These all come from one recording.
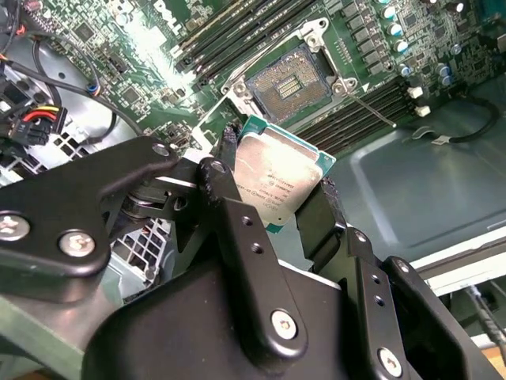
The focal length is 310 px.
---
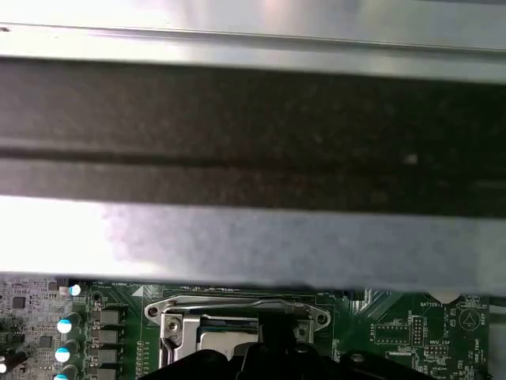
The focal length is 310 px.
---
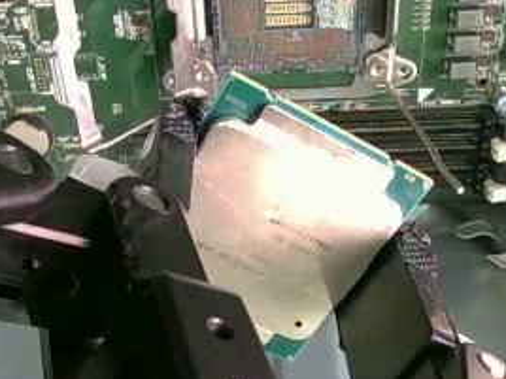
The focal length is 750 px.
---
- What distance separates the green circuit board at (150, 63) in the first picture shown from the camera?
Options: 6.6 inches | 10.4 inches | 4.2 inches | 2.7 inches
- 10.4 inches
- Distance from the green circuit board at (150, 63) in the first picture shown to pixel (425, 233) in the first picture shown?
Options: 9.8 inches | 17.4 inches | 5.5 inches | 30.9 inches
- 9.8 inches
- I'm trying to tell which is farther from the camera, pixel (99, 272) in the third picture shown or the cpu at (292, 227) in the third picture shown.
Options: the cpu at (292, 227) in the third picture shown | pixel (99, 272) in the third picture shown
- the cpu at (292, 227) in the third picture shown
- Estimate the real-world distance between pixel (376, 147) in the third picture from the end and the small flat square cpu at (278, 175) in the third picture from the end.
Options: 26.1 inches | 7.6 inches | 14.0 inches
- 7.6 inches
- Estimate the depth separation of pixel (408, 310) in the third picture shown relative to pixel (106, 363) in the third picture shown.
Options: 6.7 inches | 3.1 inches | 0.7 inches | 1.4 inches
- 1.4 inches
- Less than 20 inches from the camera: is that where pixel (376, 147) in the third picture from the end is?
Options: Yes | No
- Yes
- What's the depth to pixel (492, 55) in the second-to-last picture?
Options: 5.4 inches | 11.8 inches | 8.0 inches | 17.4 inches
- 8.0 inches
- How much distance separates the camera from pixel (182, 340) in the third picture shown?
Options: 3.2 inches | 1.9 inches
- 3.2 inches
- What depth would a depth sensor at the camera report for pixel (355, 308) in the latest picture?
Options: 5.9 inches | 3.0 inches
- 5.9 inches
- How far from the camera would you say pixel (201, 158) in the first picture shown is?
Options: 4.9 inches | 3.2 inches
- 4.9 inches
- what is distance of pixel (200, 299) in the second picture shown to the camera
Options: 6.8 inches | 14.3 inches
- 6.8 inches
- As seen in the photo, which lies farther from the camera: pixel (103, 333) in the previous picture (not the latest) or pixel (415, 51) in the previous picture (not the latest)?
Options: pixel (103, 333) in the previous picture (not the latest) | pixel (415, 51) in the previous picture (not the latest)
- pixel (415, 51) in the previous picture (not the latest)
